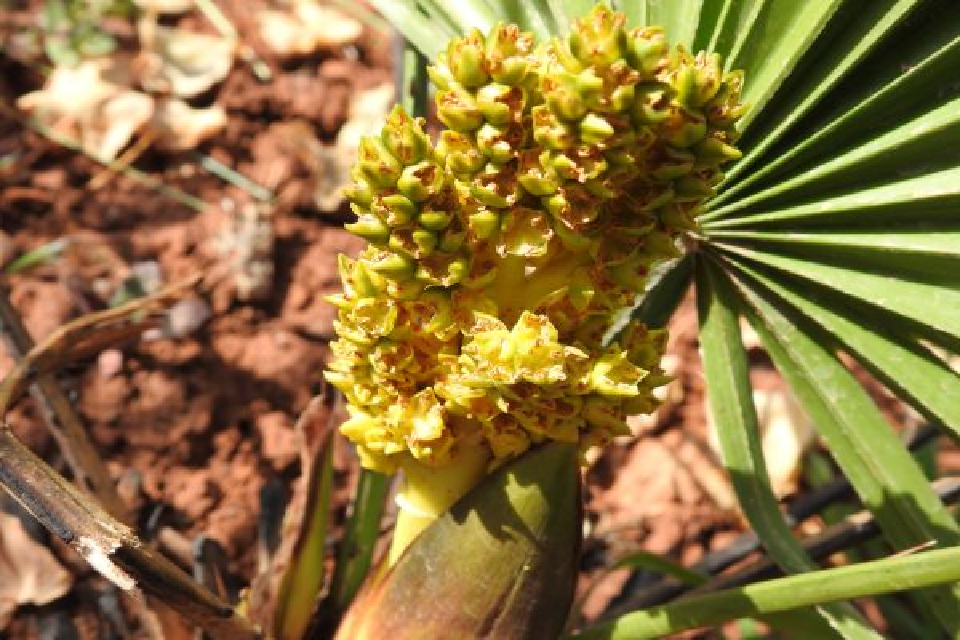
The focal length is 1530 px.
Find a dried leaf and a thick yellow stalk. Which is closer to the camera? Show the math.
Dried leaf: at (298, 520), depth ≈ 21.5 cm
Thick yellow stalk: at (434, 493), depth ≈ 18.8 cm
Comparison: 18.8 < 21.5
Closer to the camera: thick yellow stalk
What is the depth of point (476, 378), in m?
0.168
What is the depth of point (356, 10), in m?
0.319
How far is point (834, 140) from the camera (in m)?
0.183
